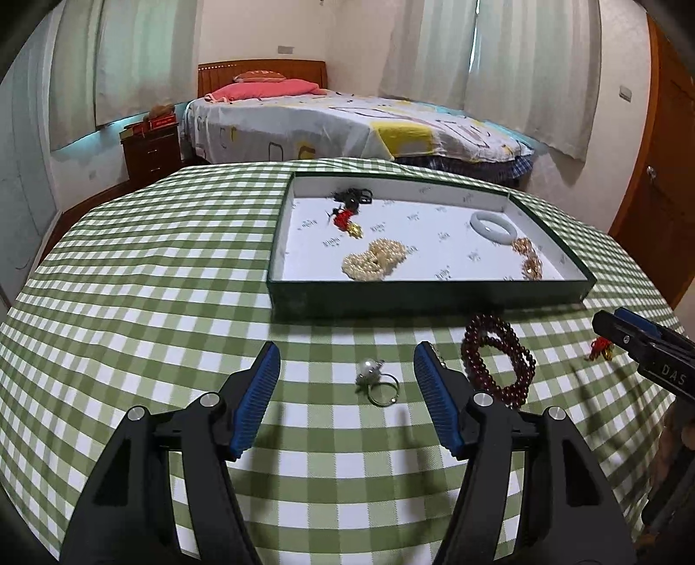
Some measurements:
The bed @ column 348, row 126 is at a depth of 55.0 cm.
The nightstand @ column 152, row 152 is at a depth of 139.4 cm.
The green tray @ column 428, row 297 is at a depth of 17.8 cm.
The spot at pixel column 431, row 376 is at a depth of 9.1 cm.
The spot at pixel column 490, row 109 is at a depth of 130.5 cm.
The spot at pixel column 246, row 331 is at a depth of 17.2 cm.
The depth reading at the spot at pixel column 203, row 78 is 151.0 cm.
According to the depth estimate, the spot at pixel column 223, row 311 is 18.2 cm from the camera.
